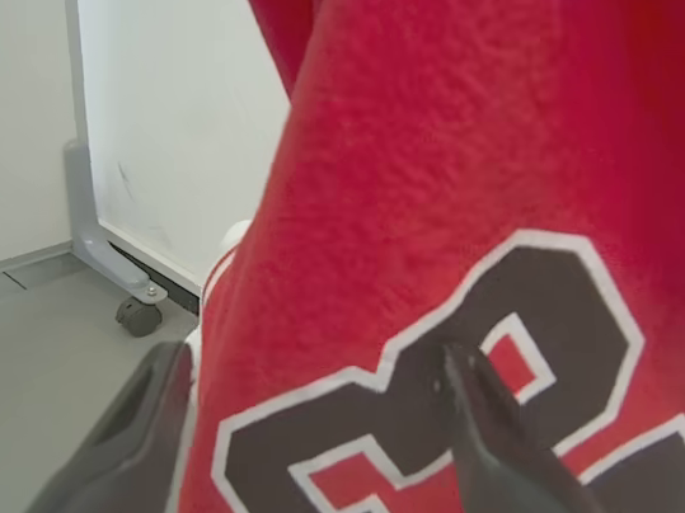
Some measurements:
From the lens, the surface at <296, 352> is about 11.8 centimeters away.
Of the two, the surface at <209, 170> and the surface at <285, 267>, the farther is the surface at <209, 170>.
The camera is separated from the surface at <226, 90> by 80.9 centimeters.
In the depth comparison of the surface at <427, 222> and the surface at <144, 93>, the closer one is the surface at <427, 222>.
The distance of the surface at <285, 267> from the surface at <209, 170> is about 78.6 centimeters.
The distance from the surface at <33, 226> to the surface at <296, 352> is 93.7 centimeters.
